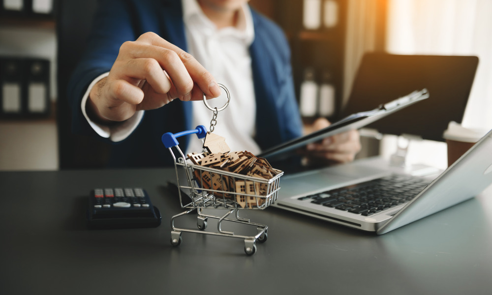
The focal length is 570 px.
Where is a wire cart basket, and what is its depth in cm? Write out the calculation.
Position in the image: (219, 194)
Endpoints: (162, 140), (267, 228)
Size in the image = sqrt((267 - 162)**2 + (228 - 140)**2) = 137 px
Actual size ~ 13.5 cm
Depth = focal length * actual size / size in the image = 570 * 13.5 / 137 = 56.2 cm
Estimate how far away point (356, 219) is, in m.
0.630
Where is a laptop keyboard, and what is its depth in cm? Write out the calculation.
Position in the image: (371, 194)
Endpoints: (299, 199), (429, 182)
Size in the image = sqrt((429 - 299)**2 + (199 - 182)**2) = 131 px
Actual size ~ 16.9 cm
Depth = focal length * actual size / size in the image = 570 * 16.9 / 131 = 73.5 cm
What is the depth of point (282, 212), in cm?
69.9
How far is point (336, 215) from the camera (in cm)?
64.7
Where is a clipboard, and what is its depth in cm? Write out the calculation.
Position in the image: (345, 125)
Endpoints: (258, 156), (428, 92)
Size in the image = sqrt((428 - 258)**2 + (156 - 92)**2) = 182 px
Actual size ~ 24.1 cm
Depth = focal length * actual size / size in the image = 570 * 24.1 / 182 = 75.5 cm
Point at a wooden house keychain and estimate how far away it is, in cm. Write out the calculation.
Position in the image: (211, 137)
Endpoints: (214, 153), (219, 83)
Size in the image = sqrt((219 - 214)**2 + (153 - 83)**2) = 70 px
Actual size ~ 7.2 cm
Depth = focal length * actual size / size in the image = 570 * 7.2 / 70 = 58.6 cm
